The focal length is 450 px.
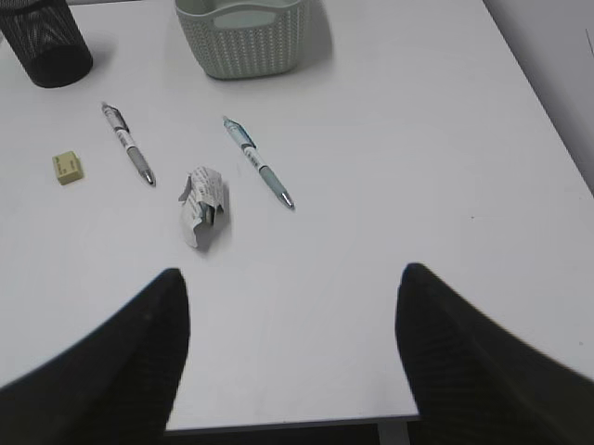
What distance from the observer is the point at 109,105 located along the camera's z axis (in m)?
0.525

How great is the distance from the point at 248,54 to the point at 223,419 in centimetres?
36.8

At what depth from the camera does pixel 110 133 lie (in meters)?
0.495

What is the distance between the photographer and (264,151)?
46.7 centimetres

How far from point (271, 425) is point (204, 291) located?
0.116 metres

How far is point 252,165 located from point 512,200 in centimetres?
24.6

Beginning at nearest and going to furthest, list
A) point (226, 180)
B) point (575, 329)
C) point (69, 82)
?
point (575, 329), point (226, 180), point (69, 82)

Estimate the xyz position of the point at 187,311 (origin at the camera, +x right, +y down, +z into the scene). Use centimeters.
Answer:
(-2.9, 2.8, 12.0)

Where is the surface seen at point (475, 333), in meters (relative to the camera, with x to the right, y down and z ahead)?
(0.033, 0.024, 0.085)

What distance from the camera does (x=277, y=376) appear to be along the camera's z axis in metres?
0.330

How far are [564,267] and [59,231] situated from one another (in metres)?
0.436

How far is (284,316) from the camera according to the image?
0.357 m

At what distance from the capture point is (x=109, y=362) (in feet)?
0.249

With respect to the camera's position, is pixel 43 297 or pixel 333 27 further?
pixel 333 27

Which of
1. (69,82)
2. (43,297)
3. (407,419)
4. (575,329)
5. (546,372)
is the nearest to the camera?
(546,372)

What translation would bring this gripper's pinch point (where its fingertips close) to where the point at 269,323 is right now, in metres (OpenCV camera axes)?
(-0.021, 0.066, 0.233)

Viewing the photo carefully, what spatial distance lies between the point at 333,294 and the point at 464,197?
15.6 centimetres

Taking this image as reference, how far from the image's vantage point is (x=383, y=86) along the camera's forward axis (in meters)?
0.518

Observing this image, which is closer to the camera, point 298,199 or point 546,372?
point 546,372

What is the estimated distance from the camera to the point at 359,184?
434mm

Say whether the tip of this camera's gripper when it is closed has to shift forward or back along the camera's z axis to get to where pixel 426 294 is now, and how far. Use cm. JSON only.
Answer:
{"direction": "back", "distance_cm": 2.1}

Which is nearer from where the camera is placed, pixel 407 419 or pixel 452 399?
pixel 452 399

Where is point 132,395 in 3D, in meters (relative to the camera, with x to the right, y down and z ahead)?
(-0.030, 0.035, 0.083)

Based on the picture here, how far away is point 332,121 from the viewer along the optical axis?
48.8 cm

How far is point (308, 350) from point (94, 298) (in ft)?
0.594

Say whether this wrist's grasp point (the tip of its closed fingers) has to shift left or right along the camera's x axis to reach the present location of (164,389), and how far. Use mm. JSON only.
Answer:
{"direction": "left", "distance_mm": 29}

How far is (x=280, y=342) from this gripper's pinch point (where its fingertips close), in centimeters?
23.7
